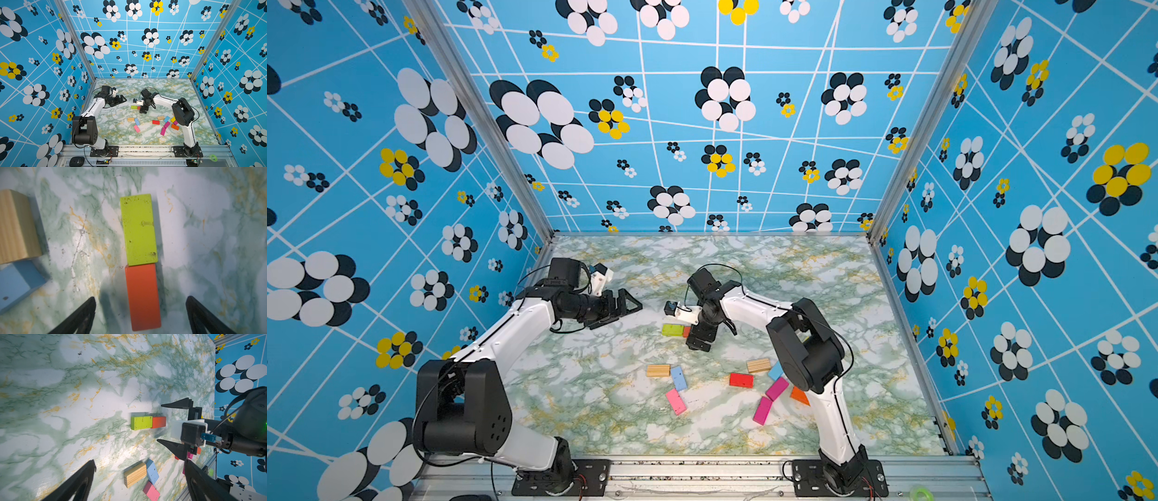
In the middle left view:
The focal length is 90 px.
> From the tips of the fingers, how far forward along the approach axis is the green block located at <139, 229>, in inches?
0.9 in
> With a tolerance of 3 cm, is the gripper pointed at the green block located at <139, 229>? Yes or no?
no
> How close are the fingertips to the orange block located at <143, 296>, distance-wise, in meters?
0.011 m
